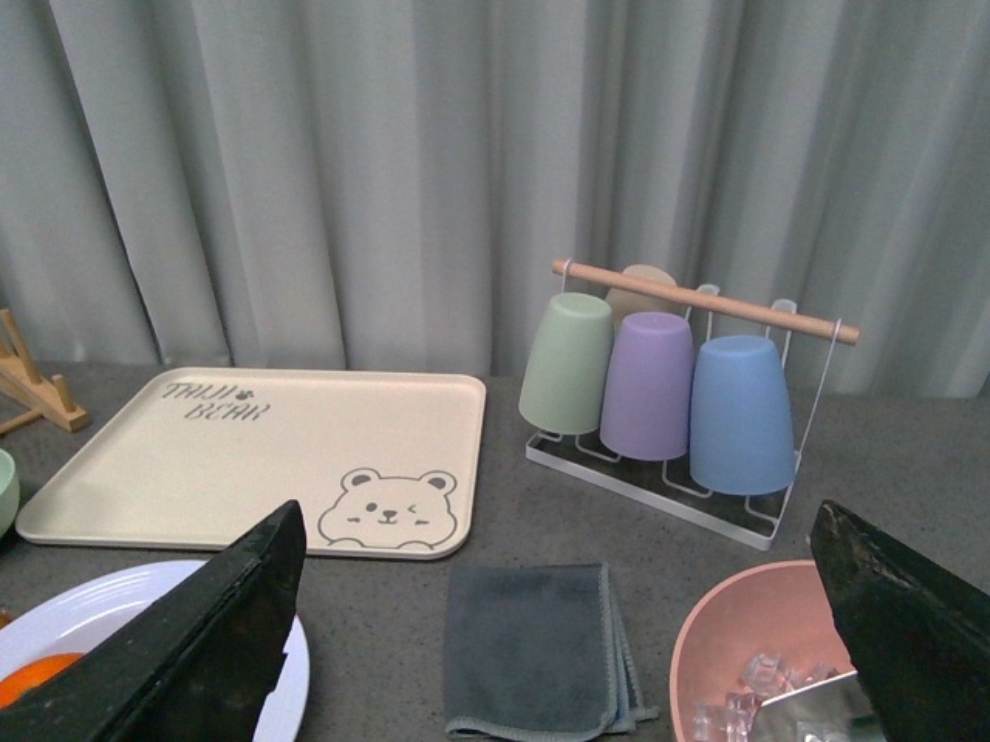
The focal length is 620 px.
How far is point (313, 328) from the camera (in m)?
0.719
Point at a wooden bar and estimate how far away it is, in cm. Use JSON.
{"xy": [712, 302], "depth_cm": 50.6}
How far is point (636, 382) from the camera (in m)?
0.484
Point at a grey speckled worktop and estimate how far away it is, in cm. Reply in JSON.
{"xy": [928, 449], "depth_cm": 61.9}
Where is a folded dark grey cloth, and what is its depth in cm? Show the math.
Pixel: (534, 650)
Edge pixels: (443, 655), (629, 651)
Apparent size = sqrt((629 - 443)^2 + (655 - 651)^2) = 186 px
Physical size: about 12.3 cm
Distance = focal length * physical size / apparent size = 620 * 12.3 / 186 = 41.0 cm
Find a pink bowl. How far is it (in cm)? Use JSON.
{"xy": [743, 650], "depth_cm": 36.8}
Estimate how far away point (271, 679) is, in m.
0.088
